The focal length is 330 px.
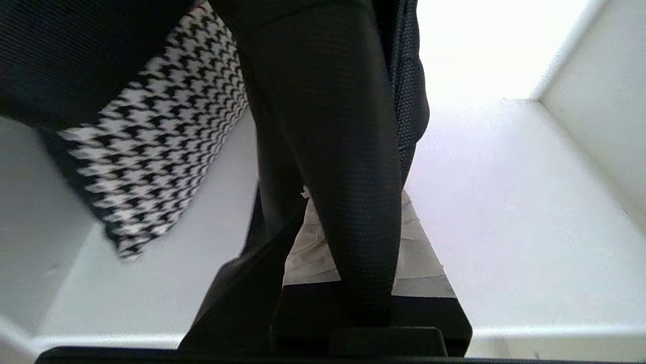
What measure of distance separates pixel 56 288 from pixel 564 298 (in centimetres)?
55.0

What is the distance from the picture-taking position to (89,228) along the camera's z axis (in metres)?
0.333

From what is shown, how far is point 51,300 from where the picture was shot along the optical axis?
11.13 inches

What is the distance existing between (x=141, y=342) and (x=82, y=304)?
74mm

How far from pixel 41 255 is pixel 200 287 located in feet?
0.456

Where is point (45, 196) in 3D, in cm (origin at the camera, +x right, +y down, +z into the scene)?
(-23.6, 0.9, 27.4)

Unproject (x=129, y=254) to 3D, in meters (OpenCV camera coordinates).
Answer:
(-0.211, 0.074, 0.353)

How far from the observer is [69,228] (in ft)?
0.995

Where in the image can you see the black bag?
(323,151)

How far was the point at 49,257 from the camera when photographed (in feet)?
0.917

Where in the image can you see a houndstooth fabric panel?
(161, 141)

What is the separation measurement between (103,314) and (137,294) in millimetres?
31

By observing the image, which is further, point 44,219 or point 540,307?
point 540,307

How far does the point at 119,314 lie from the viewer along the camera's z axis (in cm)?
31.4

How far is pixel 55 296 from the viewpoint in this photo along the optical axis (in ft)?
0.943

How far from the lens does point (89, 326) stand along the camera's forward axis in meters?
0.302

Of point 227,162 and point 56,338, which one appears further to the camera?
point 227,162

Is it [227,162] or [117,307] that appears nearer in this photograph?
[117,307]

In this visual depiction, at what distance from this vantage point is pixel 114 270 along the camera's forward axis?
34.2cm
